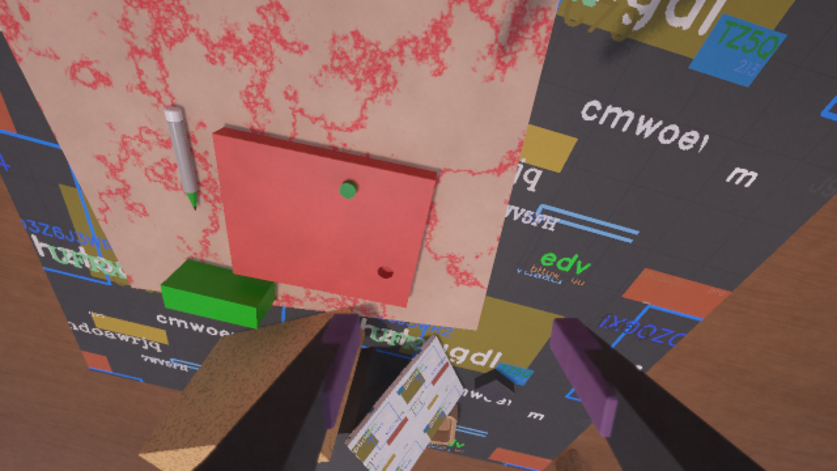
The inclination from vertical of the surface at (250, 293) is 0°.
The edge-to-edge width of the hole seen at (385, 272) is 1.7 cm.
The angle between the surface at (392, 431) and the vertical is 37°.
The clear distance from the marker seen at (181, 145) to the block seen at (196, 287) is 7.6 cm.
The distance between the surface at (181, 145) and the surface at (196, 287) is 14.9 cm.
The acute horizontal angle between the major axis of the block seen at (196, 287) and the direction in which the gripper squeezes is 13°.
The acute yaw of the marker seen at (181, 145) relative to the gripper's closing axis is 81°.
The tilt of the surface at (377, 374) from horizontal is 90°.
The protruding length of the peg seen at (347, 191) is 0.7 cm.
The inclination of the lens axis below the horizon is 56°.
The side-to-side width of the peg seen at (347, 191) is 1.5 cm.
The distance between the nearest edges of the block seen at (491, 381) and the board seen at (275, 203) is 16.1 cm.
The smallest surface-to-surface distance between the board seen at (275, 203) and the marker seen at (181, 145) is 3.1 cm.
